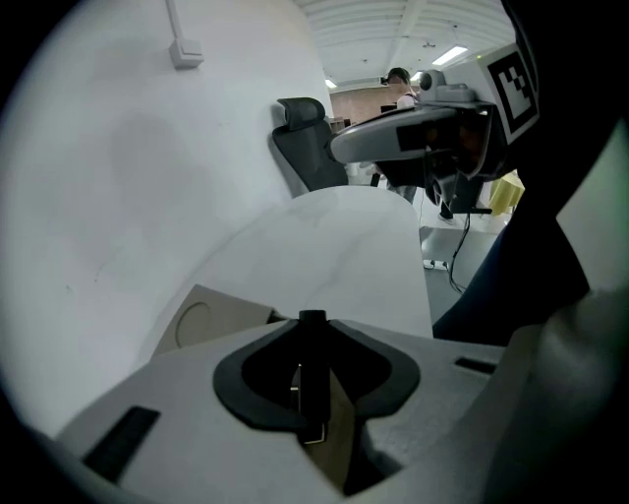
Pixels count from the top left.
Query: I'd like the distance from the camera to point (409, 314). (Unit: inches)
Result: 7.1 inches.
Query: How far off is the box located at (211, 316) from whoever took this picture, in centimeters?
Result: 18.7 centimeters.
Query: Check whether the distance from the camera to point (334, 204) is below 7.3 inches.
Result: No.
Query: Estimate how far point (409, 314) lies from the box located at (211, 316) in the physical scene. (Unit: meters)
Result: 0.288 meters.
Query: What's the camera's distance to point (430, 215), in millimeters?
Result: 1554 millimeters.
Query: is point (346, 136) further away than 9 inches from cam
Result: No.
